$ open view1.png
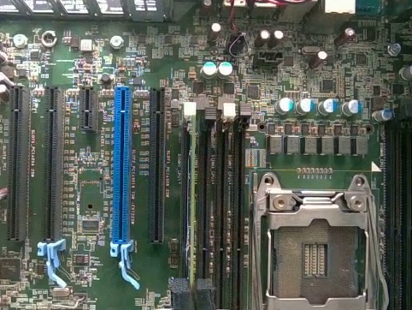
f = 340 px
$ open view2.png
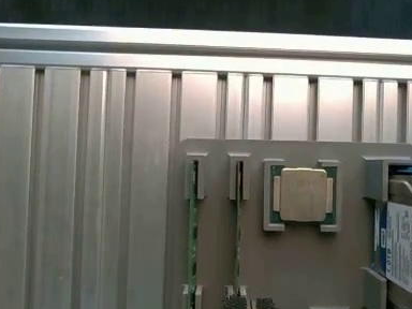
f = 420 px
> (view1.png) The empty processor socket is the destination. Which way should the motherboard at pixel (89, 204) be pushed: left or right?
right
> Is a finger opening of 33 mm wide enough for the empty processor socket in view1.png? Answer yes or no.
no
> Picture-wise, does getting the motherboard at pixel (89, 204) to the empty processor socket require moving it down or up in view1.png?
down
